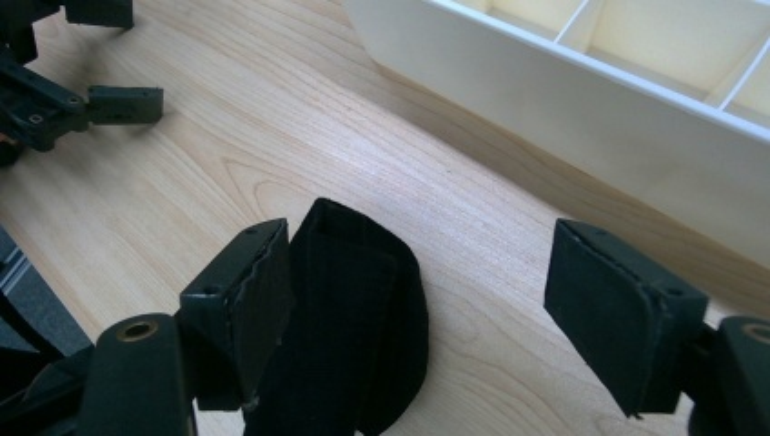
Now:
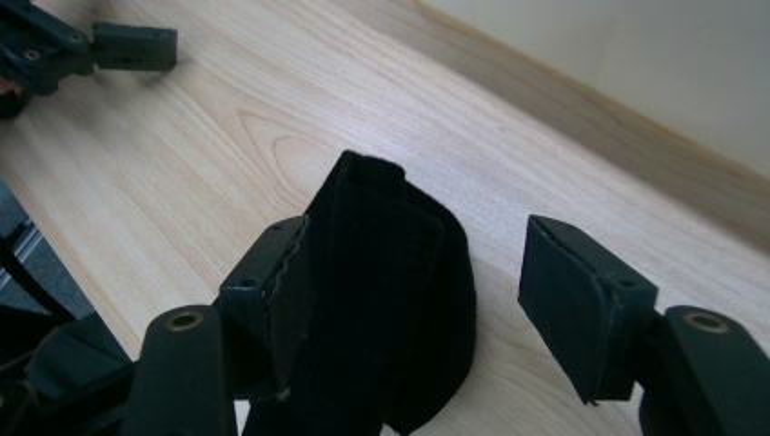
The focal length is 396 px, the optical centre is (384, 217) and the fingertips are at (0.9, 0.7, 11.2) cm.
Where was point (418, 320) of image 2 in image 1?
[380, 338]
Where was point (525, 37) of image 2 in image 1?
[463, 95]
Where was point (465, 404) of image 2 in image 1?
[423, 408]
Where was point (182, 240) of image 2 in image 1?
[174, 276]
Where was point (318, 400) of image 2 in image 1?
[296, 412]
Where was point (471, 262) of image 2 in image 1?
[423, 287]
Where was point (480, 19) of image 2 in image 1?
[427, 79]
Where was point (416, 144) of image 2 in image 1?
[378, 185]
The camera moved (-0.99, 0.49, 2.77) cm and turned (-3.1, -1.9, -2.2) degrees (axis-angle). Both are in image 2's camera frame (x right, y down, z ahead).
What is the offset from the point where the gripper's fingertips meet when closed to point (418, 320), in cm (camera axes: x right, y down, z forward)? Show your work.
Same point in image 1: (380, 338)
Lens distortion: small
Corrected for the turn = (380, 338) rotated by (3.1, 1.9, 2.2) degrees = (389, 315)
Parallax in x = 389 - 418 = -29 px
Pixels from centre = 389 - 384 = 5 px
Depth = (focal length * move right - pixels from centre * move ahead) / parallax = (396 * (-0.99) - 5 * 2.77) / (-29) = (-392.04 - 13.85) / (-29) = -405.89 / (-29) = 14.0 cm
Right of the camera = (x - centre x) * depth / focal length = (418 - 384) * 14.0 / 396 = 1.2 cm
Down from the camera = (y - centre y) * depth / focal length = (320 - 217) * 14.0 / 396 = 3.6 cm
Offset = (right, down, depth) - fingertips = (1.2, 3.6, 14.0) - (0.9, 0.7, 11.2) = (0.3, 2.9, 2.8) cm
Would the fingertips close on that exact spot? no
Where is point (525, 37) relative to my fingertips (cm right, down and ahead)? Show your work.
Same point in image 1: (463, 95)
Lens distortion: small
Corrected for the turn = (463, 95) rotated by (3.1, 1.9, 2.2) degrees = (484, 74)
Parallax in x = 484 - 525 = -41 px
Pixels from centre = 484 - 384 = 100 px
Depth = (focal length * move right - pixels from centre * move ahead) / parallax = (396 * (-0.99) - 100 * 2.77) / (-41) = (-392.04 - 277) / (-41) = -669.04 / (-41) = 16.3 cm
Right of the camera = (x - centre x) * depth / focal length = (525 - 384) * 16.3 / 396 = 5.8 cm
Down from the camera = (y - centre y) * depth / focal length = (37 - 217) * 16.3 / 396 = -7.4 cm
Offset = (right, down, depth) - fingertips = (5.8, -7.4, 16.3) - (0.9, 0.7, 11.2) = (4.9, -8.1, 5.1) cm
Would the fingertips close on that exact spot? no
